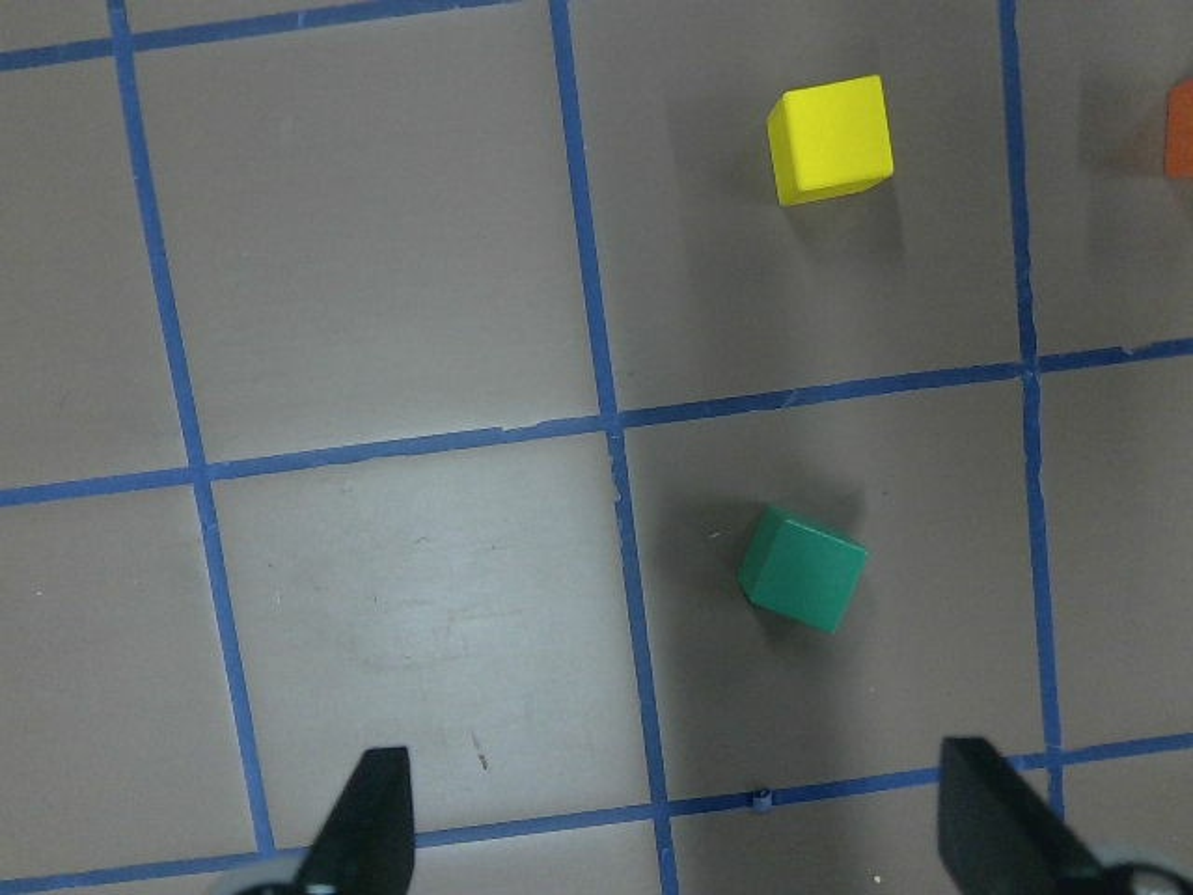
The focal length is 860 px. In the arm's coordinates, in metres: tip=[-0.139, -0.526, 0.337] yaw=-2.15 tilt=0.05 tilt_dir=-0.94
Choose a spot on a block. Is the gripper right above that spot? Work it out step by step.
Block: pixel (830, 135)
Spot straight below the gripper: (618, 508)
Offset right in the picture ≈ 0.108 m
Offset up in the picture ≈ 0.193 m
Picture right, in the arm's axes = (cos(yaw), sin(yaw)) = (cos(-2.15), sin(-2.15)) = (-0.547, -0.837)
Picture up, in the arm's axes = (-sin(yaw), cos(yaw)) = (0.837, -0.547)
Move = offset right · picture right + offset up · picture up = 0.108 · (-0.547, -0.837) + 0.193 · (0.837, -0.547) = (0.102, -0.196) m
Goal = tip + move = (-0.139, -0.526) + (0.102, -0.196) = (-0.037, -0.722) m
Distance to move = √(0.102² + (-0.196)²) = 0.221 m
Lined up (within 0.02 m)? 0.221 ≥ 0.02, so no
